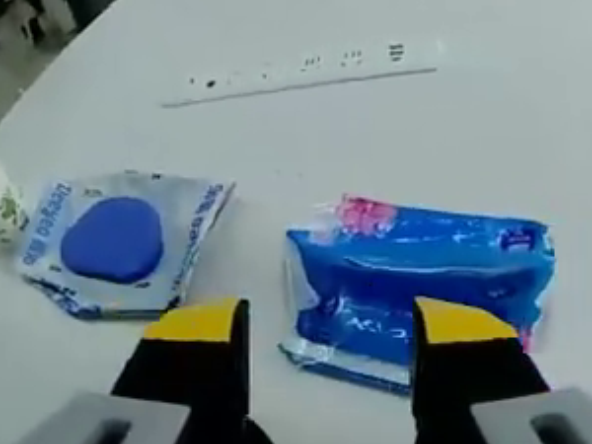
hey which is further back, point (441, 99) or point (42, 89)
point (42, 89)
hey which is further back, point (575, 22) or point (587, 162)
point (575, 22)
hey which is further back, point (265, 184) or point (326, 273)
point (265, 184)
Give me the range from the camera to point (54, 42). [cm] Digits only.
369.1
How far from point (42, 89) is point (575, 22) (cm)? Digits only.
80.4
